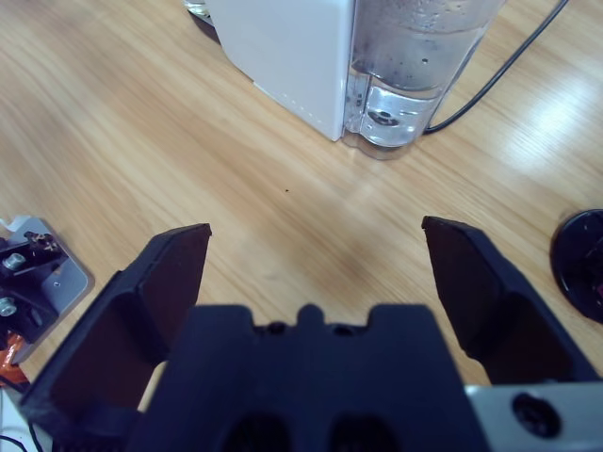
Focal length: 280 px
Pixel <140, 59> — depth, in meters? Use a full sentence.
The camera sees pixel <140, 59> at a depth of 0.35 m.

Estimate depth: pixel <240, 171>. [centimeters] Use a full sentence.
From the viewpoint of this photo, pixel <240, 171> is 30 cm away.

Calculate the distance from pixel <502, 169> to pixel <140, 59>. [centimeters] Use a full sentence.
A straight line from pixel <502, 169> to pixel <140, 59> would be 44 cm long.

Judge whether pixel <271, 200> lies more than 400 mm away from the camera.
Nope

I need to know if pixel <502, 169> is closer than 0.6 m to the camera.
Yep

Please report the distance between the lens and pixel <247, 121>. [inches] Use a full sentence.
The camera sees pixel <247, 121> at a depth of 12 in.

